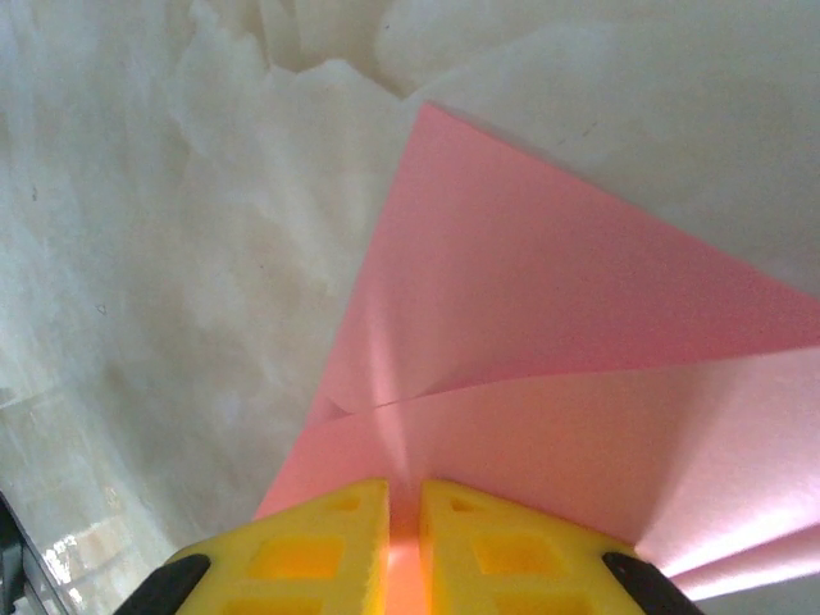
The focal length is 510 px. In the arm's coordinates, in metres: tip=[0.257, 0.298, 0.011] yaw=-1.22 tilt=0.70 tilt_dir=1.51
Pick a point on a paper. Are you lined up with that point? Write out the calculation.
Paper: at (538, 333)
Spot straight below the gripper: (413, 503)
Offset right in the image ≈ 0.022 m
Offset up in the image ≈ 0.036 m
Image right, in the arm's axes = (cos(yaw), sin(yaw)) = (cos(-1.22), sin(-1.22)) = (0.344, -0.939)
Image up, in the arm's axes = (-sin(yaw), cos(yaw)) = (0.939, 0.344)
Move = offset right * image right + offset up * image up = 0.022 * (0.344, -0.939) + 0.036 * (0.939, 0.344) = (0.041, -0.008) m
New position = tip + move = (0.257, 0.298) + (0.041, -0.008) = (0.298, 0.290) m
Length of the move = sqrt(0.041^2 + (-0.008)^2) = 0.042 m
Lined up (within 0.02 m)? 0.042 >= 0.02, so no
